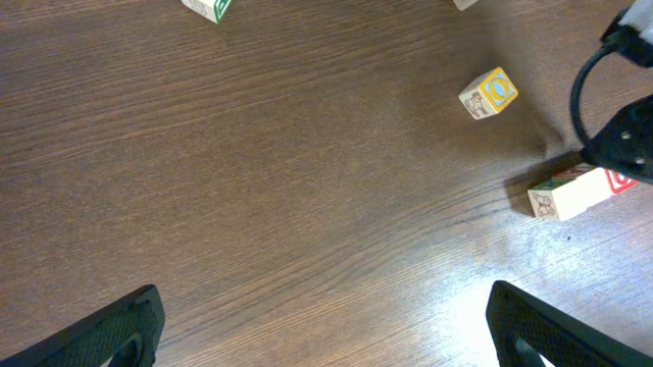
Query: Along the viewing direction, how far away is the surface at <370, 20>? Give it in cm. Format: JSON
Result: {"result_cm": 29.9}
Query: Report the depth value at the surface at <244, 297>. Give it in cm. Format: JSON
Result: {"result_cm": 27.3}
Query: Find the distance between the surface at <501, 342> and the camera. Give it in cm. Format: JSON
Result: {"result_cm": 8.8}
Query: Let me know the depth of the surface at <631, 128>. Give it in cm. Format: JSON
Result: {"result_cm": 24.6}
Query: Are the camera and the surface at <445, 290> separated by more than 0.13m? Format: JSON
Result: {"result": true}
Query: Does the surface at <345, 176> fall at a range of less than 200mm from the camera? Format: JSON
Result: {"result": false}
